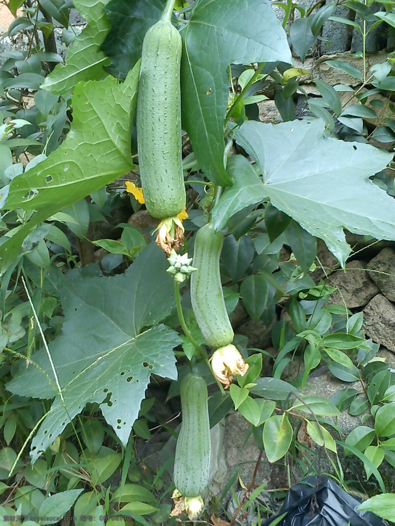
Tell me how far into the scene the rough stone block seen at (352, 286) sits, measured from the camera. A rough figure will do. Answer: I'd estimate 99 cm.
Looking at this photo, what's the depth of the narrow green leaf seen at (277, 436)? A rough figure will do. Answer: Somewhere near 65 cm.
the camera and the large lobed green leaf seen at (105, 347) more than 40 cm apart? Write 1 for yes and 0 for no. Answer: 1
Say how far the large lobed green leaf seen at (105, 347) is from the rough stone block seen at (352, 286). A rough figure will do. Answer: It comes to 50 cm.
